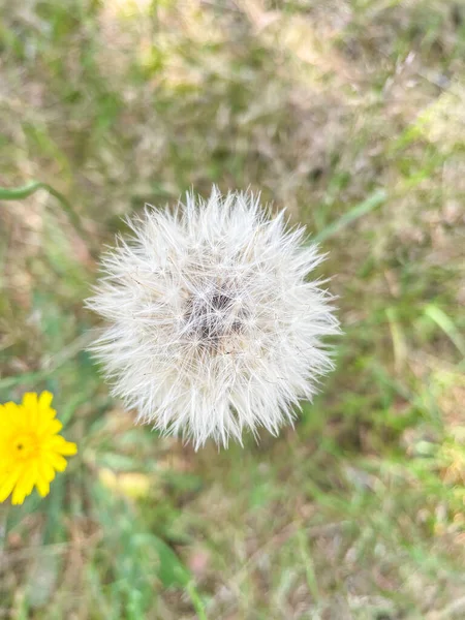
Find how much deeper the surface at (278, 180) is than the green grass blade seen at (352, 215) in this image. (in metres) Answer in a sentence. The depth of the surface at (278, 180) minus the depth of the green grass blade seen at (352, 215) comes out to 0.044 metres.
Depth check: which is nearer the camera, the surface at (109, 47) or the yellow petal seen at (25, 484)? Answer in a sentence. Weighing the surface at (109, 47) against the yellow petal seen at (25, 484) for camera distance, the nearer is the yellow petal seen at (25, 484).
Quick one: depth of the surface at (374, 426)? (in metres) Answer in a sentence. The estimated depth of the surface at (374, 426) from the camera is 0.245 metres.
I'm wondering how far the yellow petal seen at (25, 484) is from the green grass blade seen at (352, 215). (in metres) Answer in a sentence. Between the green grass blade seen at (352, 215) and the yellow petal seen at (25, 484), the distance is 0.098 metres.
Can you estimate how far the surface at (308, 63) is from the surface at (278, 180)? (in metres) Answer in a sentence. In the real scene, the surface at (278, 180) and the surface at (308, 63) are separated by 0.036 metres, point to point.
